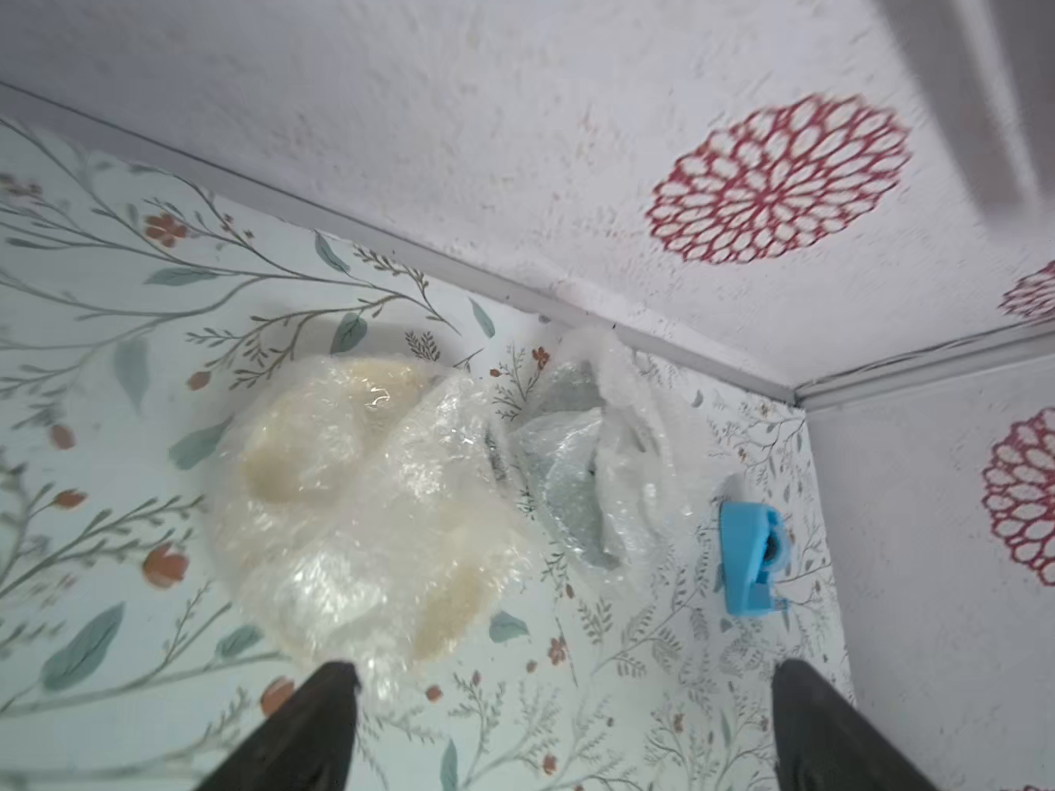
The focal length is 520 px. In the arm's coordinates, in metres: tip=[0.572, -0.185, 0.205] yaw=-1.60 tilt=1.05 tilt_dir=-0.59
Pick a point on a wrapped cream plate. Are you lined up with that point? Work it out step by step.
Wrapped cream plate: pixel (318, 454)
Where the gripper would land if lowered vertically: (280, 633)
Error right in the picture ≈ 0.003 m
Error up in the picture ≈ 0.077 m
Picture right, in the arm's axes = (cos(yaw), sin(yaw)) = (cos(-1.60), sin(-1.60)) = (-0.029, -1.000)
Picture up, in the arm's axes = (-sin(yaw), cos(yaw)) = (1.000, -0.029)
Move = error right · picture right + error up · picture up = 0.003 · (-0.029, -1.000) + 0.077 · (1.000, -0.029) = (0.077, -0.005) m
Target = tip + move = (0.572, -0.185) + (0.077, -0.005) = (0.649, -0.190) m
Distance to move = √(0.077² + (-0.005)²) = 0.077 m
Lined up (within 0.02 m)? 0.077 ≥ 0.02, so no
